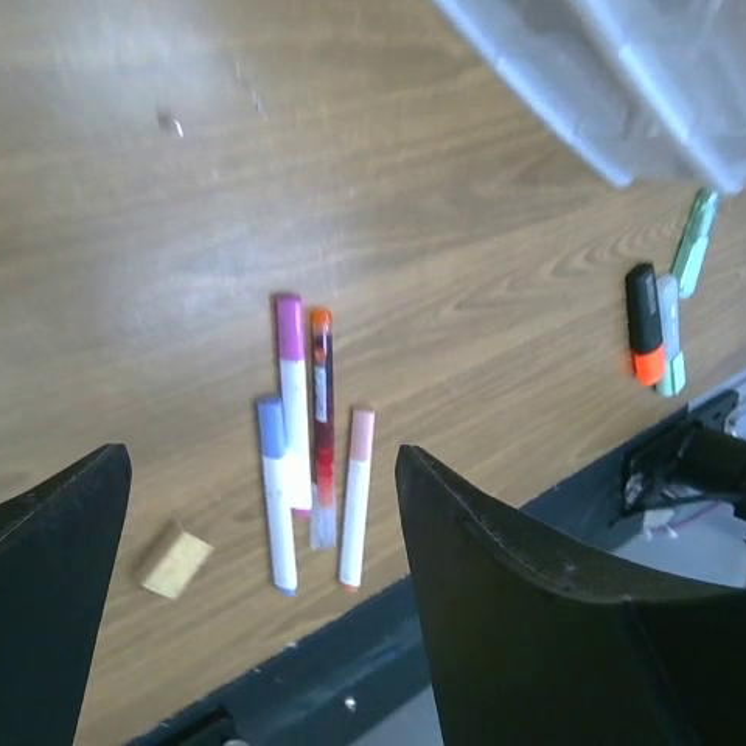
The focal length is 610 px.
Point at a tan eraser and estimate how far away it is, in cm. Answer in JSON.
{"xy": [174, 560], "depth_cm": 29.1}
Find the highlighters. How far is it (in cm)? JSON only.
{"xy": [653, 327], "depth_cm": 47.1}
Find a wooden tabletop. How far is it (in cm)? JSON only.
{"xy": [17, 233], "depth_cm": 22.0}
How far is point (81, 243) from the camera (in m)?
0.23
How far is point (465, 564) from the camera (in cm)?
9.4
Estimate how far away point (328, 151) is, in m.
0.28
